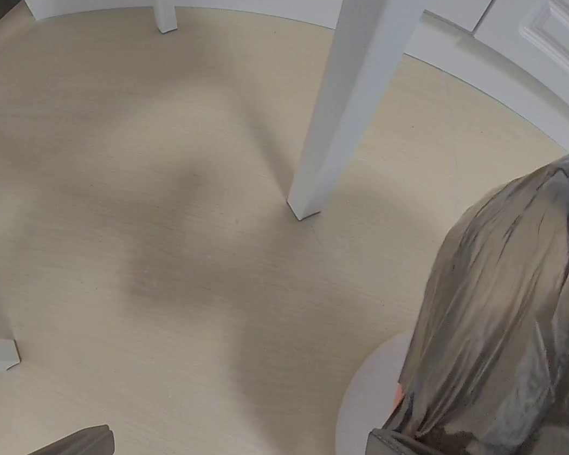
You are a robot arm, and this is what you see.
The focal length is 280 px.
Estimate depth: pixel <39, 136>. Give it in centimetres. Close to 28.2 cm.
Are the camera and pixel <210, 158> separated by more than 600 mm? No
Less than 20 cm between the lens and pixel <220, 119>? No
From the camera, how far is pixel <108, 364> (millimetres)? About 192 mm.
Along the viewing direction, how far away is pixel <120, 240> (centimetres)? I'd estimate 24.0 cm.
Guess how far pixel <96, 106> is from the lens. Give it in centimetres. Somewhere near 30.8 cm.
